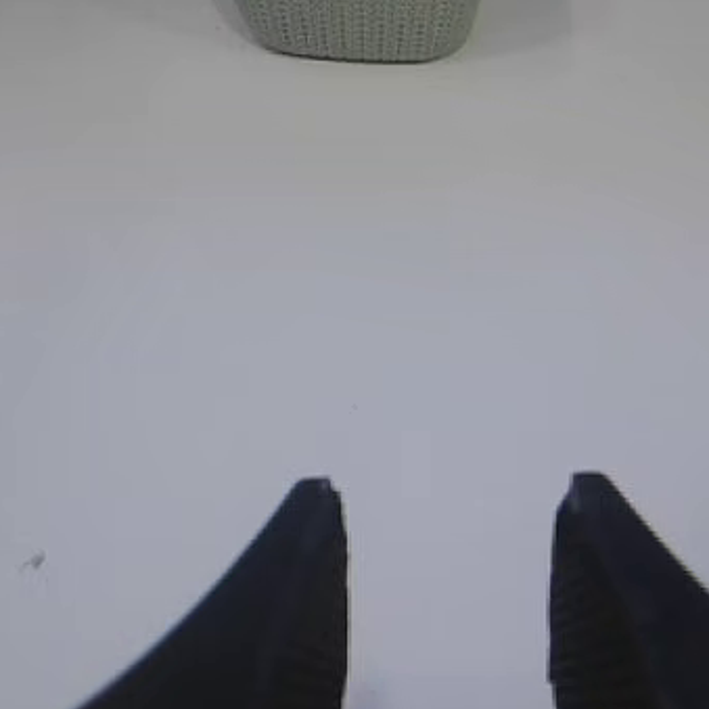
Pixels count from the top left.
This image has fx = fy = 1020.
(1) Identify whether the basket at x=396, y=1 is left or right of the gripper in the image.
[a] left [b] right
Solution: a
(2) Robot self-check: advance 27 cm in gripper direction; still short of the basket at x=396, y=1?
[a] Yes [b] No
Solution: a
